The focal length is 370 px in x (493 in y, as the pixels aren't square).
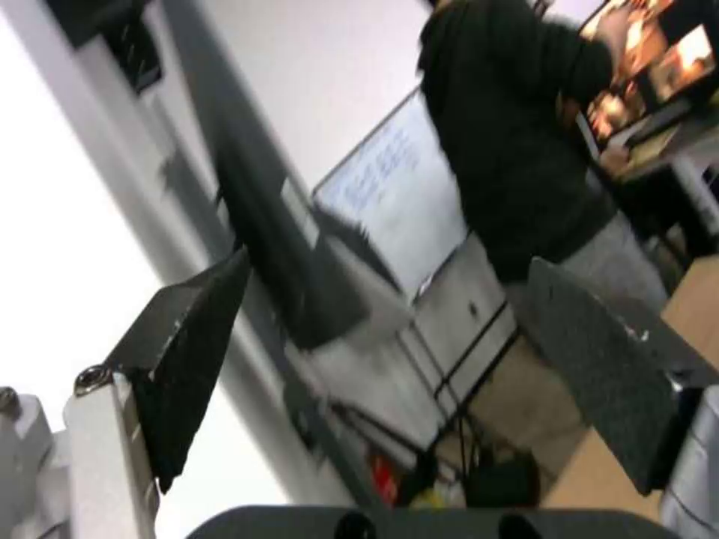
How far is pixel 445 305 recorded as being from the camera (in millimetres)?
2843

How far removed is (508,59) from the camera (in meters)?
0.92

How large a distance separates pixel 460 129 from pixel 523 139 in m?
0.17

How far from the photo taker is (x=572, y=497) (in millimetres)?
612

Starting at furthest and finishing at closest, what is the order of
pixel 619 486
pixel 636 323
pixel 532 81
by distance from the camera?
pixel 532 81, pixel 619 486, pixel 636 323

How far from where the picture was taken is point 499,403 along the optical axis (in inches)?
99.83

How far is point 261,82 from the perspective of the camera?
2.74 metres

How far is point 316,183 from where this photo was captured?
8.942 feet

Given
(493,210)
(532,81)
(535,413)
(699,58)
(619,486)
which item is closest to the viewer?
(619,486)

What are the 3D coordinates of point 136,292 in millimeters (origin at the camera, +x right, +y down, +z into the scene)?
(-341, 24, 559)

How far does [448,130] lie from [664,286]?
63.8cm

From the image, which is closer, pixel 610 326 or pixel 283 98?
pixel 610 326

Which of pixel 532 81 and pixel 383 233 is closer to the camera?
pixel 532 81

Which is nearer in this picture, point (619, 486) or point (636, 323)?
point (636, 323)

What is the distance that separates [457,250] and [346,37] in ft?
5.01

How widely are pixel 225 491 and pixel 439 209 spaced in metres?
2.52

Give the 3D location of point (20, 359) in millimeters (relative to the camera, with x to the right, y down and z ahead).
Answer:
(-485, 96, 519)

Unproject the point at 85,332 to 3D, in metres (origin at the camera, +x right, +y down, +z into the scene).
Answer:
(-0.401, 0.068, 0.531)

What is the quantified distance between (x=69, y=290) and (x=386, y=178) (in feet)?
7.82

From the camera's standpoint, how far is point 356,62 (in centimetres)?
286.1

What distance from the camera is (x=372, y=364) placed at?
2.61 metres

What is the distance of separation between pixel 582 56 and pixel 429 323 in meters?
2.05

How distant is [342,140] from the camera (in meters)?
2.78
